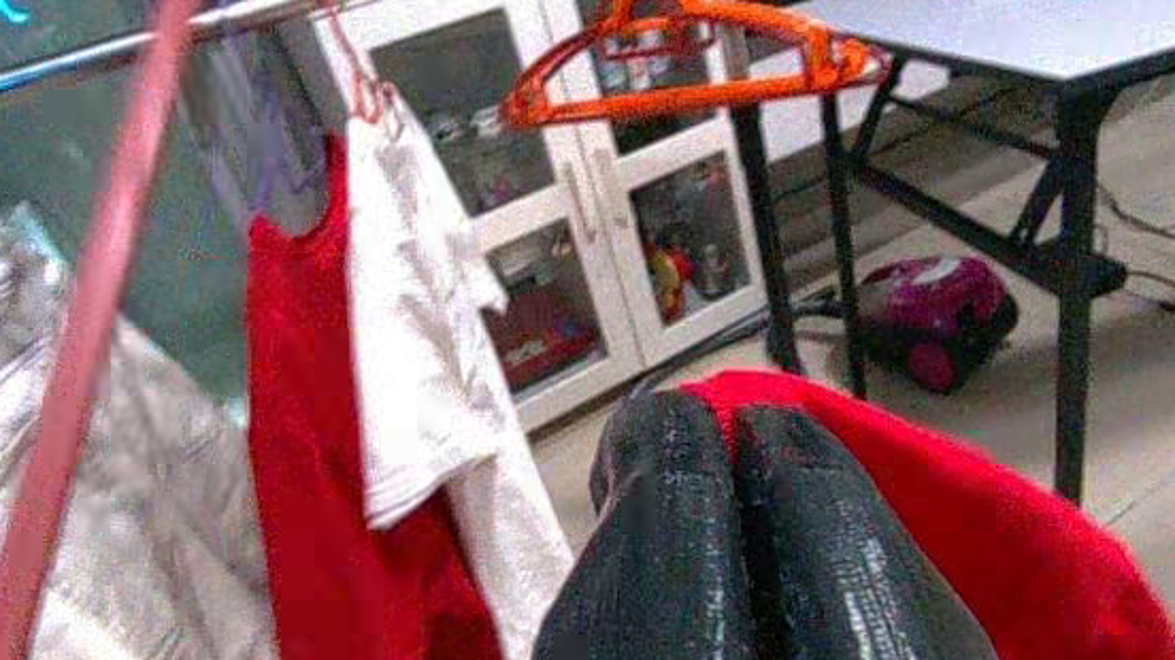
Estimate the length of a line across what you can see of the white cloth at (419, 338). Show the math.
Physical size ≈ 37.9 cm
Edge pixels: (363, 122), (490, 610)
Size in pixels = √((490 − 363)² + (610 − 122)²) = 504 px
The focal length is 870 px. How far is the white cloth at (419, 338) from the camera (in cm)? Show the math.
Distance from the camera = focal length × physical size / size in pixels = 870 × 37.9 / 504 = 65.4 cm
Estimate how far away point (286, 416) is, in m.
0.558
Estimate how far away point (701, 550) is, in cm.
6.5
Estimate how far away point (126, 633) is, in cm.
54.9
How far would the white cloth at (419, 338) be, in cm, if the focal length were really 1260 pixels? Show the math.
Distance from the camera = focal length × physical size / size in pixels = 1260 × 37.9 / 504 = 94.8 cm
